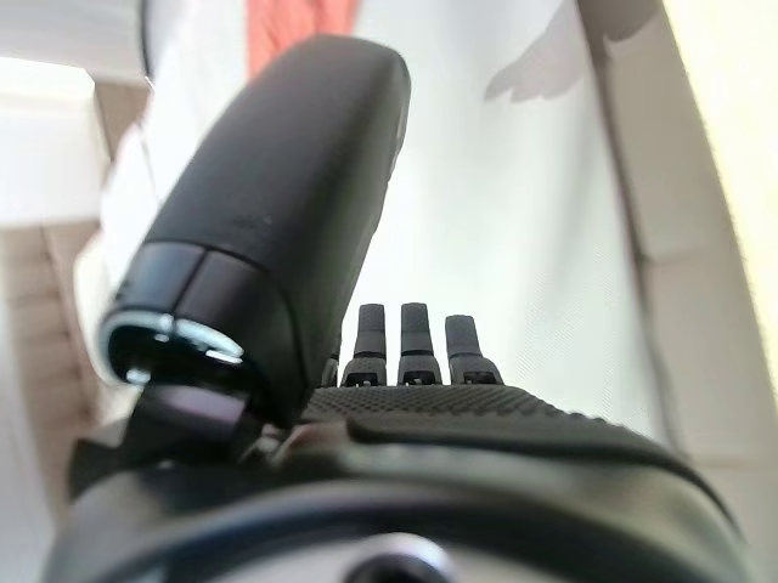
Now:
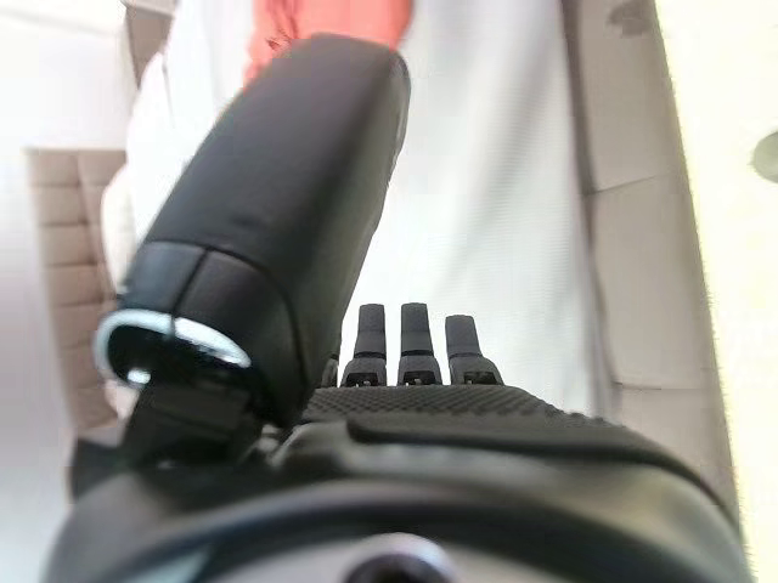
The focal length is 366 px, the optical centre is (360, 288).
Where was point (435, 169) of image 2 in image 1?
[474, 252]
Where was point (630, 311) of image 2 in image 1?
[699, 379]
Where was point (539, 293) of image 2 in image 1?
[608, 377]
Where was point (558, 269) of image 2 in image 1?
[624, 347]
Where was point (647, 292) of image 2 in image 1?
[714, 357]
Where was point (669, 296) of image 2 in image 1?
[738, 361]
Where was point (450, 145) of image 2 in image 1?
[487, 226]
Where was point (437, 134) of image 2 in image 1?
[470, 215]
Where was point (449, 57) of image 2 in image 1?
[474, 135]
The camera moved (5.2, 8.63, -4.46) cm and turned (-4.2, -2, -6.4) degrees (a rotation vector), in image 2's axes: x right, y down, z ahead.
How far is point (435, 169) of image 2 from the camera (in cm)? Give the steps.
In image 1: (474, 252)
Lens distortion: small
With the camera's turn undone = (474, 252) rotated by (4.2, 2, 6.4) degrees = (494, 238)
Shift in y = 238 - 169 = 69 px
Pixels from centre = 238 - 288 = -50 px
Depth = (focal length * move down - pixels from centre * move ahead) / shift = (366 * 8.63 - (-50) * (-4.46)) / 69 = (3158.58 - 223) / 69 = 2935.58 / 69 = 42.5 cm
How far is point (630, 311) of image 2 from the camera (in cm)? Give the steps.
In image 1: (699, 379)
Lens distortion: small
With the camera's turn undone = (699, 379) rotated by (4.2, 2, 6.4) degrees = (705, 392)
Shift in y = 392 - 311 = 81 px
Pixels from centre = 392 - 288 = 104 px
Depth = (focal length * move down - pixels from centre * move ahead) / shift = (366 * 8.63 - 104 * (-4.46)) / 81 = (3158.58 - (-463.84)) / 81 = 3622.42 / 81 = 44.7 cm
